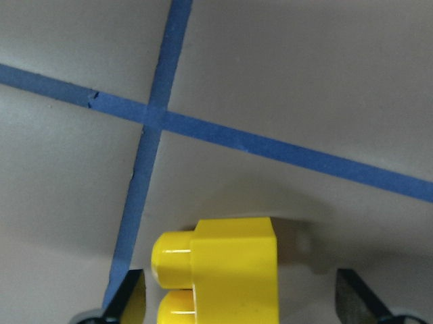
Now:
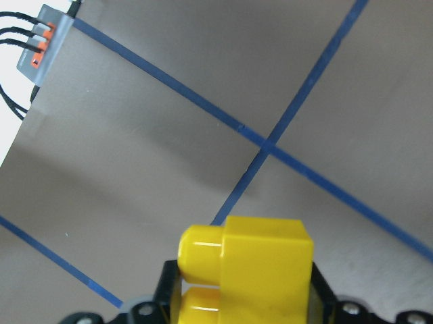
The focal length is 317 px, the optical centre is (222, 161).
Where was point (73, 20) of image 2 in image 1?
out of view
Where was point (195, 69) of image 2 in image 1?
out of view
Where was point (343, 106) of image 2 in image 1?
out of view
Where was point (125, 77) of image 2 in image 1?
out of view
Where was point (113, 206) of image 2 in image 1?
out of view
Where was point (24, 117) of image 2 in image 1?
out of view
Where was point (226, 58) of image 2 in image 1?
out of view
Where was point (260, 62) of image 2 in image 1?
out of view
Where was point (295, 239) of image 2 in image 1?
moved
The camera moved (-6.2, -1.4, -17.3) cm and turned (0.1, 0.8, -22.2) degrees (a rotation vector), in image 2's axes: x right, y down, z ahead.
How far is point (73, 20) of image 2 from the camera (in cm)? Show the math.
Same point in image 1: out of view, so can't triangulate
Estimated depth ≈ 32.6 cm
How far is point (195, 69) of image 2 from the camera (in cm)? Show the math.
Same point in image 1: out of view, so can't triangulate
Estimated depth ≈ 32.7 cm
